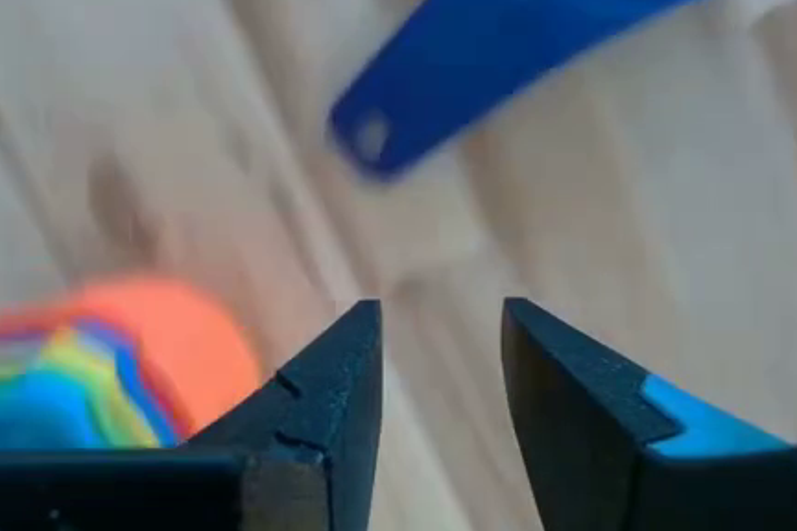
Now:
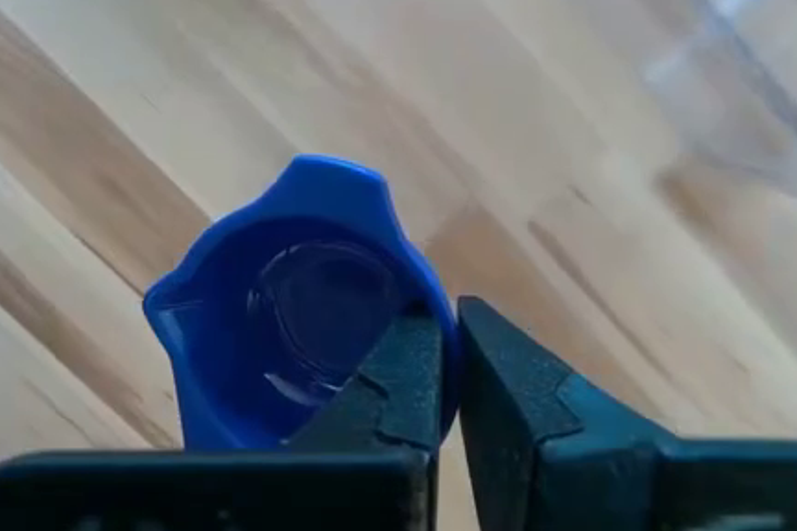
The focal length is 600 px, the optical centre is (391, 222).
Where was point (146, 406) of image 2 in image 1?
[310, 102]
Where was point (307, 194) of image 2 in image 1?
moved
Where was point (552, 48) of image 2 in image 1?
out of view
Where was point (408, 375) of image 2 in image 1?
on the gripper
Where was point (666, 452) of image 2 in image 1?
on the gripper
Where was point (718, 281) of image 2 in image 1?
out of view
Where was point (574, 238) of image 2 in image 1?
out of view
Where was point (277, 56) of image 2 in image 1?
out of view
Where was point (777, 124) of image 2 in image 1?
out of view
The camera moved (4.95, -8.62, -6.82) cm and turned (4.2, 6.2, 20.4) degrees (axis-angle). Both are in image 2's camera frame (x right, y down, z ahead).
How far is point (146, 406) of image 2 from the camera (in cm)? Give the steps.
Same point in image 1: (310, 102)
Lens distortion: small
Corrected for the turn = (310, 102) rotated by (-4.2, -6.2, -20.4) degrees = (215, 192)
Parallax in y = 192 - 406 = -214 px
Pixels from centre = 192 - 222 = -30 px
Depth = (focal length * move down - pixels from centre * move ahead) / parallax = (600 * (-8.62) - (-30) * (-6.82)) / (-214) = (-5172 - 204.6) / (-214) = -5376.6 / (-214) = 25.1 cm
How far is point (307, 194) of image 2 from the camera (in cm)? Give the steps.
Same point in image 1: it moved, so can't triangulate
Depth by eye ~ 10.3 cm
